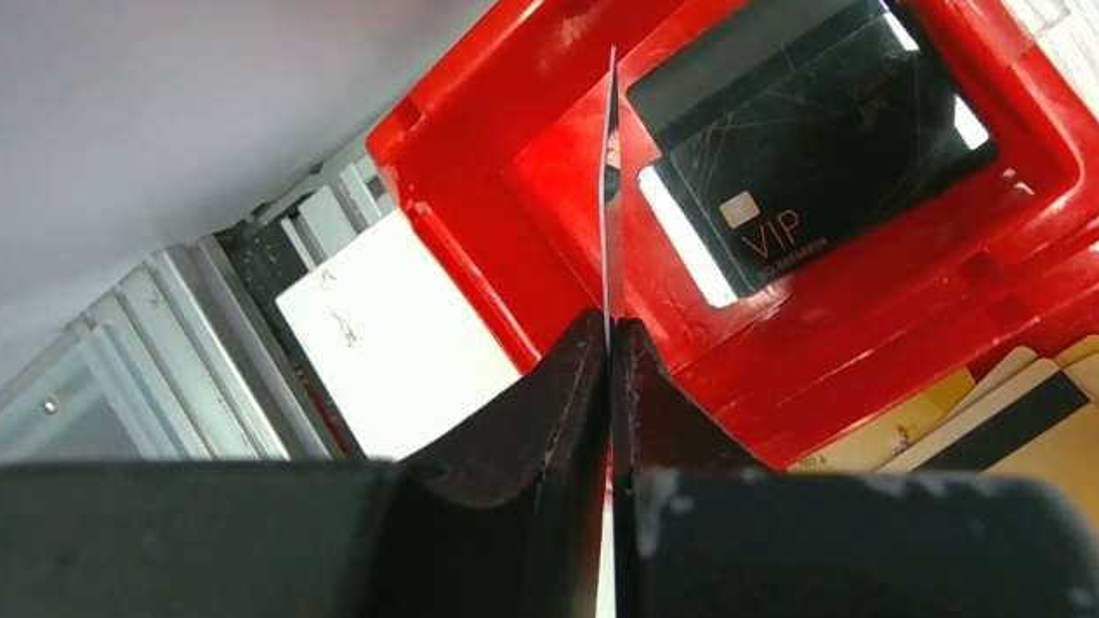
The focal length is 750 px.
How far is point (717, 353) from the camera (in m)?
0.25
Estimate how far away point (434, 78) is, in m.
0.20
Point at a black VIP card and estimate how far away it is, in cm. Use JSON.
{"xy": [799, 151], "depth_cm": 23.2}
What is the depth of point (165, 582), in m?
0.03
